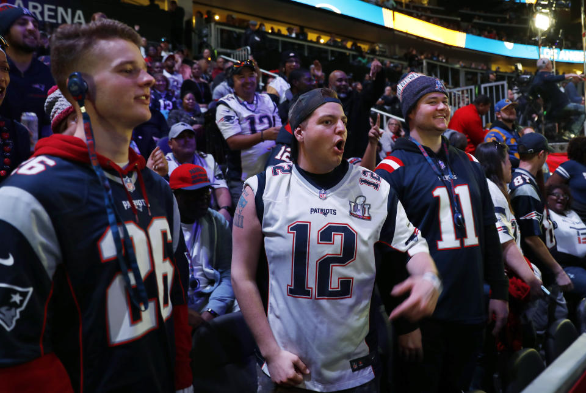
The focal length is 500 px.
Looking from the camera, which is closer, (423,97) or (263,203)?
(263,203)

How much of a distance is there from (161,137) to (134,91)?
4.13 m

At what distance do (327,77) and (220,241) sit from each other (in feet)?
38.8

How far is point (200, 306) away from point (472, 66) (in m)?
26.1

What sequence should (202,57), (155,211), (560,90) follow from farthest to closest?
(202,57) > (560,90) > (155,211)

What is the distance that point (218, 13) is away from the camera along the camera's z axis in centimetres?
1953

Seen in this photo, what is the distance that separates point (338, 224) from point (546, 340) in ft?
6.43

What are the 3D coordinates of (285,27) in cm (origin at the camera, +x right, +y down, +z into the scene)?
(-33, -730, 2169)

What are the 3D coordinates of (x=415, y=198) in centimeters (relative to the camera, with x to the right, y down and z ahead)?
(61, 1, 248)

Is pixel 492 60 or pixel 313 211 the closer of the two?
pixel 313 211

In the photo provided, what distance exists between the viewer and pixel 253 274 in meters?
2.01

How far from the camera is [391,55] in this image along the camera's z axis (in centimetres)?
2142

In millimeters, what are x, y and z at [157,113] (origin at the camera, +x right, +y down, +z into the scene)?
(-1514, -923, 5625)

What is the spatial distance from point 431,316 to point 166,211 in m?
1.37

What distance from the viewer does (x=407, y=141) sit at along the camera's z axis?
2.67m

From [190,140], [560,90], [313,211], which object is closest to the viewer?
[313,211]

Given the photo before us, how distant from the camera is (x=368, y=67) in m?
16.2

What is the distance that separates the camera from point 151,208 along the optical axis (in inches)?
62.4

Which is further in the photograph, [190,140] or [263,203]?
[190,140]

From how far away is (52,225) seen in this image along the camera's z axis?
1.29 metres

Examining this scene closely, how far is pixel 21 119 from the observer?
3158mm

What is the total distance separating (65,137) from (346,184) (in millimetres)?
1065

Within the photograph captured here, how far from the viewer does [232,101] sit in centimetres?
460
